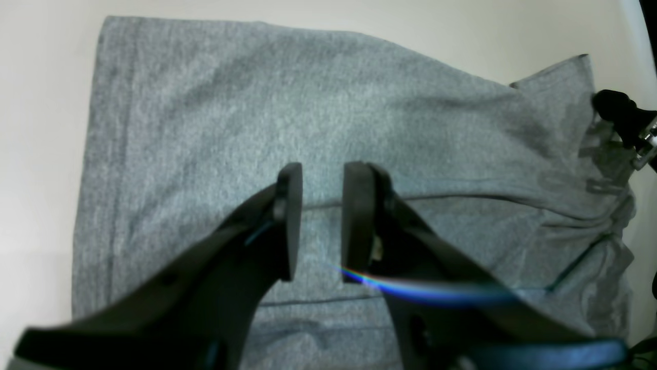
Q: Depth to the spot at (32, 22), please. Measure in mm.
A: 174 mm
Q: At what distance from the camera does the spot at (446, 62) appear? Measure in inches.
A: 12.0 in
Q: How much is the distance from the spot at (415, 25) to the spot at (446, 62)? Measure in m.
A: 0.052 m
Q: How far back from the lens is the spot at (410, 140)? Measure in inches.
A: 11.2 in
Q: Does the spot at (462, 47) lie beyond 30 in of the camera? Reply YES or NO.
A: NO
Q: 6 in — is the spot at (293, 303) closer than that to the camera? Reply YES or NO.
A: NO
